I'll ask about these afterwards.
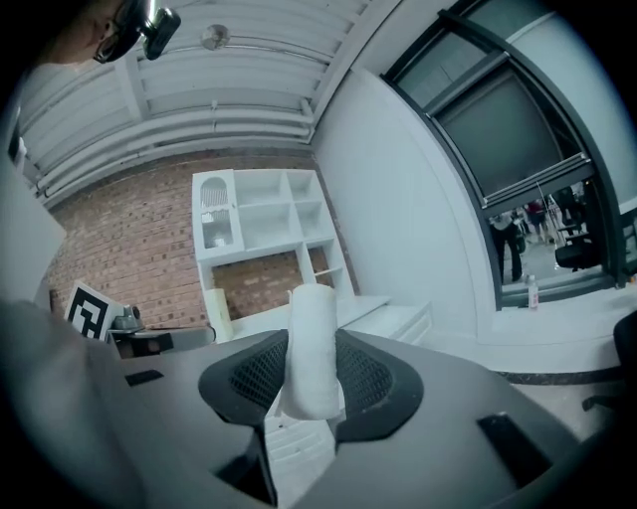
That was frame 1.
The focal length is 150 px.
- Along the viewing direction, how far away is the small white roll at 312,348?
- 3.7 inches
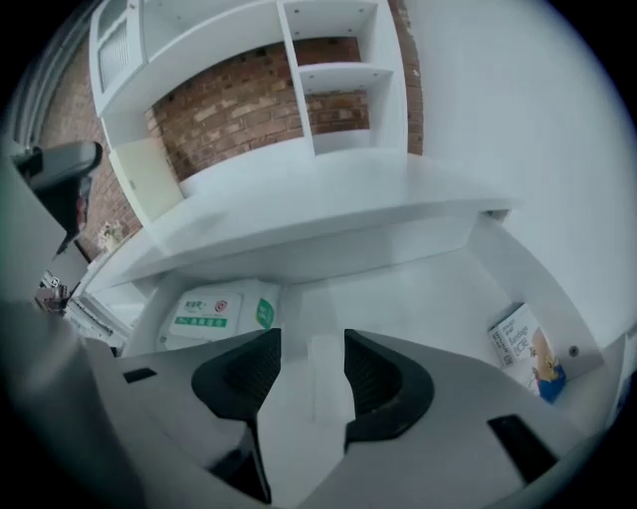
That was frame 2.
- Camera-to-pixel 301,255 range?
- 7.0 inches
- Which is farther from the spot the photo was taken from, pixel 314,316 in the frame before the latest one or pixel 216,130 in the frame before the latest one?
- pixel 216,130 in the frame before the latest one
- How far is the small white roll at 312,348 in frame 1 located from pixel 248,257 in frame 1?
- 42.9 inches
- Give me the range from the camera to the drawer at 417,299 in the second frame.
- 6.7 inches
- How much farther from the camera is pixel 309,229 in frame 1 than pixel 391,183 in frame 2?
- 46.4 inches
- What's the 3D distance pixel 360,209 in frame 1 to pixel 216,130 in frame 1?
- 59.5 inches
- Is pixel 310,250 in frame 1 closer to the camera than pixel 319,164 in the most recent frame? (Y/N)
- N
